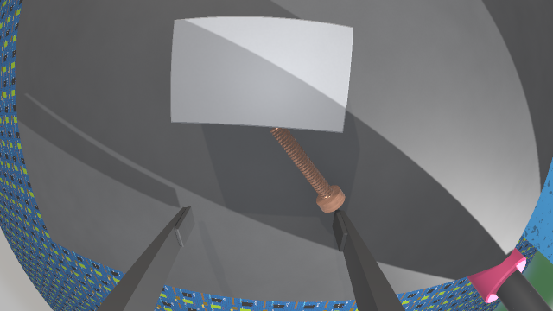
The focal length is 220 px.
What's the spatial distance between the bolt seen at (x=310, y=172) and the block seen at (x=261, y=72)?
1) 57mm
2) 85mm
1
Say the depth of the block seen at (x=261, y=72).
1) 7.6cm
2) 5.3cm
1
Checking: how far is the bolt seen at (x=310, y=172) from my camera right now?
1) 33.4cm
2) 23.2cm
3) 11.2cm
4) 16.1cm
3
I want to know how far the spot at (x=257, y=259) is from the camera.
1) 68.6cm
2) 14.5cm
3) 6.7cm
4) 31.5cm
2
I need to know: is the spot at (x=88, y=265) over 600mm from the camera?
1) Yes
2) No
1
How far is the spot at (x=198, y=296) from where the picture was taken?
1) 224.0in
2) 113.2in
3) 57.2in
3
